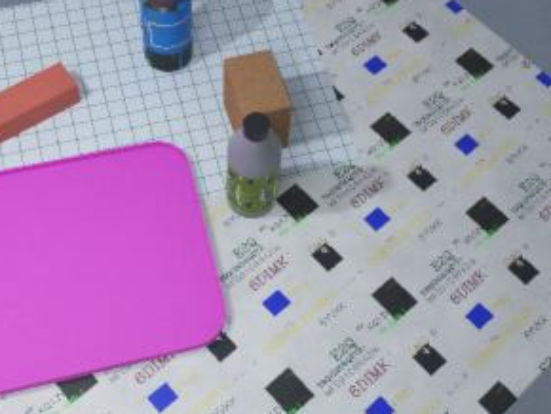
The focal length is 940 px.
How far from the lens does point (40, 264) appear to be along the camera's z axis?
107.0 centimetres

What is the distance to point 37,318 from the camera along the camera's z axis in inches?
40.94

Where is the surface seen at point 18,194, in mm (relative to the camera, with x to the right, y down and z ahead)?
(-305, -15, 1111)

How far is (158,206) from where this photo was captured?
1.11m

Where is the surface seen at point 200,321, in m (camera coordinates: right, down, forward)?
(-0.083, 0.127, 1.049)

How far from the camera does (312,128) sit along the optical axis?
1183 mm

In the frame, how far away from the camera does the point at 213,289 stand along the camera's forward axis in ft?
3.50

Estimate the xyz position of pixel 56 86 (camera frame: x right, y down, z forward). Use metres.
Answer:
(-0.271, -0.149, 1.147)

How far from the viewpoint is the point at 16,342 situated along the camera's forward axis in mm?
1025

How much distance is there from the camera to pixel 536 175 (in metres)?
1.17

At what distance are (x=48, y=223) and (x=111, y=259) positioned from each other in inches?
3.48

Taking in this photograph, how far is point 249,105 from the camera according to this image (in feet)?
3.55

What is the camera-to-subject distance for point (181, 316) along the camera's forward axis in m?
1.05
